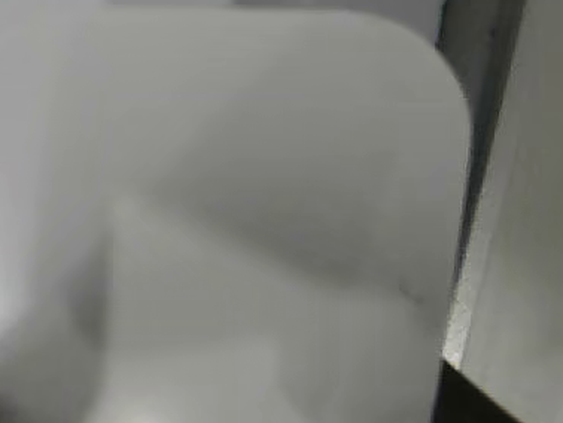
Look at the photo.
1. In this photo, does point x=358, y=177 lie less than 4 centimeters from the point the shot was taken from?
No
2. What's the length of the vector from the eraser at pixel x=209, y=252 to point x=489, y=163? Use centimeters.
Roughly 8.0 centimeters
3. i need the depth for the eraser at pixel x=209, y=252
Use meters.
Roughly 0.090 meters
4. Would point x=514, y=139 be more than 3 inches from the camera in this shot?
Yes
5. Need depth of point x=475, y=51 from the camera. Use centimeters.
Roughly 14.1 centimeters
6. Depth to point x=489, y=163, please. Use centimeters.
Roughly 15.1 centimeters
